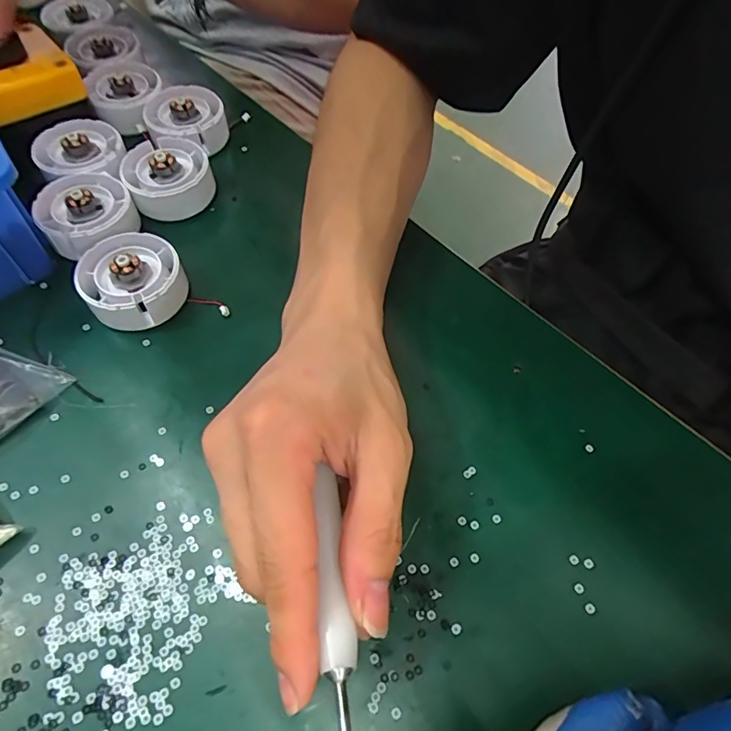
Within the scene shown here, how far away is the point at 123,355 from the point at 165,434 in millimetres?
56

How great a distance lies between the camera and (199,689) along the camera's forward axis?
0.629 ft

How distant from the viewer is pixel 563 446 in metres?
0.25

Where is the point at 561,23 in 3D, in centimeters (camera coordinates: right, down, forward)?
(11.2, -19.4, 27.8)

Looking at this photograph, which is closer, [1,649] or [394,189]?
[1,649]

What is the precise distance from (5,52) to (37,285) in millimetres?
150

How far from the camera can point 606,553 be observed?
224 millimetres

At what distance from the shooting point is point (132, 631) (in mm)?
200

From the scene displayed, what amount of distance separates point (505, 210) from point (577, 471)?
3.764ft

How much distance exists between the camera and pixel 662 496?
0.24 metres

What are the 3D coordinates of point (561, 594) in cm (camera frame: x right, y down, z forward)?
(8.7, 10.1, 21.6)

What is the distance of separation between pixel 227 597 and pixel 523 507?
14.0 centimetres

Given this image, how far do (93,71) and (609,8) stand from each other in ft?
1.13

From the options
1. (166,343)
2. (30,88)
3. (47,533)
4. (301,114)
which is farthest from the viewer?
(301,114)

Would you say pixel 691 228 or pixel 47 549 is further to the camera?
pixel 691 228

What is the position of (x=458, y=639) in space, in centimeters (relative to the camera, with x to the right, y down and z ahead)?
(3.9, 11.5, 20.6)

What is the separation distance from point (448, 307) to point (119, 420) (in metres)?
0.19

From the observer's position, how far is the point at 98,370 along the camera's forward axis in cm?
26.0

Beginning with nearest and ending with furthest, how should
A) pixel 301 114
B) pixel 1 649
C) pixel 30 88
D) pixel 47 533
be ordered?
pixel 1 649, pixel 47 533, pixel 30 88, pixel 301 114

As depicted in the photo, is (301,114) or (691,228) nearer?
(691,228)

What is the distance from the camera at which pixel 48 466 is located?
0.23m

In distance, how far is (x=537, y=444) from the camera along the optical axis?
0.25 metres

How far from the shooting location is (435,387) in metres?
0.26
